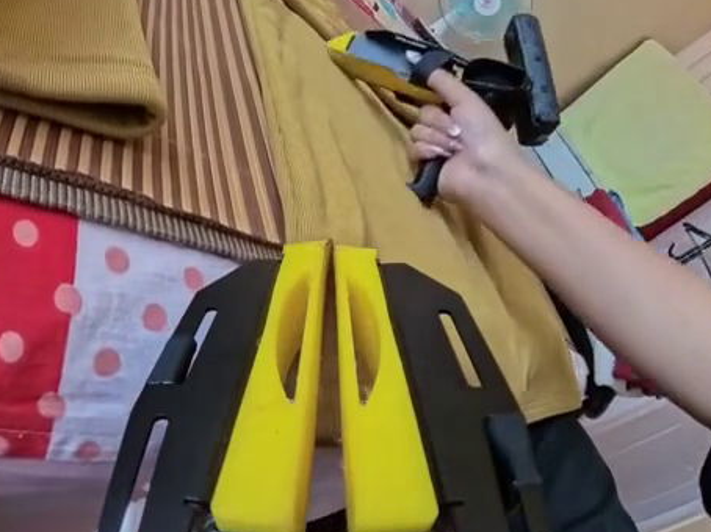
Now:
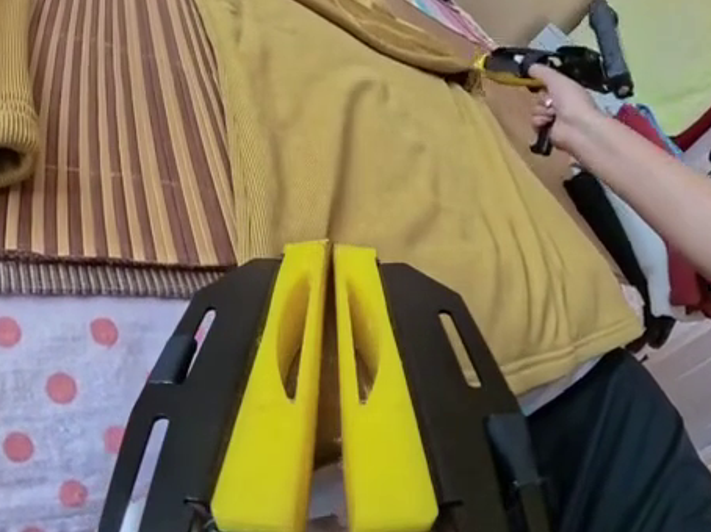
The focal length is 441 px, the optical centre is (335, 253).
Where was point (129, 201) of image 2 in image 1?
[215, 177]
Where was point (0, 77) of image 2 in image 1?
[128, 44]
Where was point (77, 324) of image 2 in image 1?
[174, 267]
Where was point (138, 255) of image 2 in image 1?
[224, 221]
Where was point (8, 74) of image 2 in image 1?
[135, 43]
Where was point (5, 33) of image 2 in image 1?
[124, 7]
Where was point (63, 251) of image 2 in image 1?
[168, 203]
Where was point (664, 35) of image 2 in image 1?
[645, 130]
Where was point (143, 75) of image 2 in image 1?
[220, 77]
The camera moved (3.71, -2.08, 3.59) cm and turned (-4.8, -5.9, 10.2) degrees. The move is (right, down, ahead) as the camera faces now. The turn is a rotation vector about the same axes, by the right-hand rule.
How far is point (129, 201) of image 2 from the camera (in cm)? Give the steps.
In image 1: (215, 177)
Lens distortion: too large to triangulate
Estimated depth ≈ 15.2 cm
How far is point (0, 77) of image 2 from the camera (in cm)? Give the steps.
In image 1: (128, 44)
Lens distortion: too large to triangulate
Estimated depth ≈ 12.6 cm
